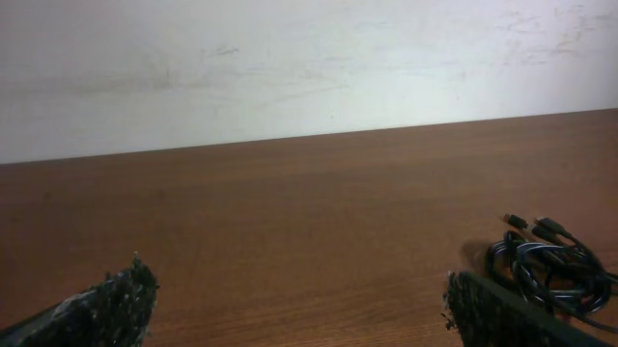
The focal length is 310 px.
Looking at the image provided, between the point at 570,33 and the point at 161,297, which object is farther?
the point at 570,33

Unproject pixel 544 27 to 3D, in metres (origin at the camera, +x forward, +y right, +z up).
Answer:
(0.600, 0.453, 0.284)

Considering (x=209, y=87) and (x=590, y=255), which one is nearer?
(x=590, y=255)

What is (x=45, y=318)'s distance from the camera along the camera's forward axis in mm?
62

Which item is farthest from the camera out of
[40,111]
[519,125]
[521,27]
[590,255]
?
[519,125]

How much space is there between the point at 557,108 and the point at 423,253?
0.599 meters

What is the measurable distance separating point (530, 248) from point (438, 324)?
0.405 ft

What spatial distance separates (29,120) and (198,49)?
1.080 ft

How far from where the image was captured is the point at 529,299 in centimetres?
27.4

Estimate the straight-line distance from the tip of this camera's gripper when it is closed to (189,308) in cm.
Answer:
24.1

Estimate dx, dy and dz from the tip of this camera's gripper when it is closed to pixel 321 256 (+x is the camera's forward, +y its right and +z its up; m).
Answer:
(0.245, 0.013, -0.056)

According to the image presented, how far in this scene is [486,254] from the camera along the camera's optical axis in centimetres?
32.7

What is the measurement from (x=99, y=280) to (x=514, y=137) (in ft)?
2.259

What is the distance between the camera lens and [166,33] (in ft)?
1.698

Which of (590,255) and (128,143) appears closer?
(590,255)

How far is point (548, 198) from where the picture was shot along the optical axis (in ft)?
1.369

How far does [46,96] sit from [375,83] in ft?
1.928

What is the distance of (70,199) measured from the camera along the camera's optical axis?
1.513ft

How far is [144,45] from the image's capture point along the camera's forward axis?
0.521 m

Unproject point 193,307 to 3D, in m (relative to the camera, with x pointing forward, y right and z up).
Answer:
(0.290, -0.108, -0.125)

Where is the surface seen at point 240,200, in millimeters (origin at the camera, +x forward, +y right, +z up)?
(441, -97, -37)

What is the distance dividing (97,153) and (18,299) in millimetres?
354

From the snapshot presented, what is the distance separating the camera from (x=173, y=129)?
59.5 centimetres

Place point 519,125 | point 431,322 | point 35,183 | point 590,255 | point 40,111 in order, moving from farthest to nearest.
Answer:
point 519,125 > point 40,111 > point 35,183 > point 590,255 > point 431,322

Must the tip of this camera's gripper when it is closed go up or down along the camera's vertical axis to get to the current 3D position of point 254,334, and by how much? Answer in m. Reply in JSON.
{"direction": "down", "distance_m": 0.103}

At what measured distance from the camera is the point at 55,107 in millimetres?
547

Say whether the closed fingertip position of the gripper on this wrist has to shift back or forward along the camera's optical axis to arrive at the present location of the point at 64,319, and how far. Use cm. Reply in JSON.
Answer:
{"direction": "back", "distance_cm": 3.3}
